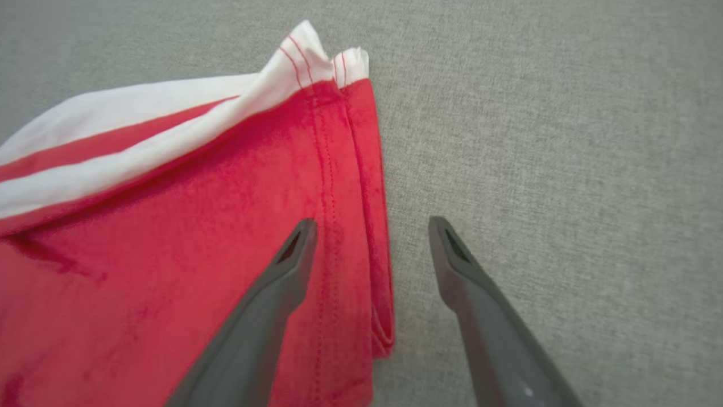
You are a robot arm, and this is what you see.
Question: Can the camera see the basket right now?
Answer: Nope.

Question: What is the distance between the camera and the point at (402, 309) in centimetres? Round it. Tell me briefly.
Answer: Around 11 centimetres.

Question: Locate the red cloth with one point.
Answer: (168, 272)

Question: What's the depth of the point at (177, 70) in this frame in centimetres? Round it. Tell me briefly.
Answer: Depth: 16 centimetres.

